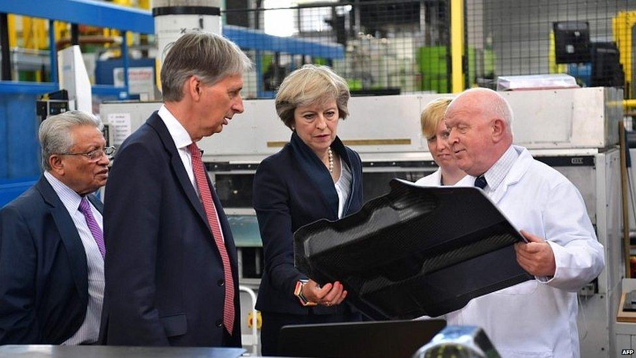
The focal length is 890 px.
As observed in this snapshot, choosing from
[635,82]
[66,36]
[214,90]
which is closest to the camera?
[214,90]

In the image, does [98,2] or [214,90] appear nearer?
[214,90]

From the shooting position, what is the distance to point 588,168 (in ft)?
14.9

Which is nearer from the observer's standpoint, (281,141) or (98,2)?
(281,141)

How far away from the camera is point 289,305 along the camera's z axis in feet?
10.2

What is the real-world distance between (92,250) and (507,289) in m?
1.44

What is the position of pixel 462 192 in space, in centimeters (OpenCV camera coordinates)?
(33, 3, 202)

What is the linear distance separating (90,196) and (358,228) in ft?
5.38

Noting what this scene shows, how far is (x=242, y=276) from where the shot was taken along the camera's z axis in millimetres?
5090

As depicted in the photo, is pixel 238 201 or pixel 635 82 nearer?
pixel 238 201

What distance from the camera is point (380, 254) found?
2215 mm

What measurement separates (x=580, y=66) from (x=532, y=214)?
4.98 m

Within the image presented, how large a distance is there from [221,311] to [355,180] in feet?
2.98

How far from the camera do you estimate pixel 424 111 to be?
12.5 feet

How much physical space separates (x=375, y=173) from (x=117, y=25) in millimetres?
7250

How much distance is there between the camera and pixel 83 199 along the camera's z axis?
3311 millimetres

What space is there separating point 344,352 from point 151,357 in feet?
1.59

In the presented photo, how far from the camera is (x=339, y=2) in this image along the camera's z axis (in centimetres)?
667

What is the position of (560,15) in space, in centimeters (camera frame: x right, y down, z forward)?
(213, -144, 788)

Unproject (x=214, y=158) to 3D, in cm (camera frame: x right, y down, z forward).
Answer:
(-59, -12, 513)

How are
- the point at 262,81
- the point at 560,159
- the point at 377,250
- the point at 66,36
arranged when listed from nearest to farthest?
the point at 377,250
the point at 560,159
the point at 262,81
the point at 66,36

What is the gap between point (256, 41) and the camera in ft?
25.0

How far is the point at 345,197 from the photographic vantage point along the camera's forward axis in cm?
323
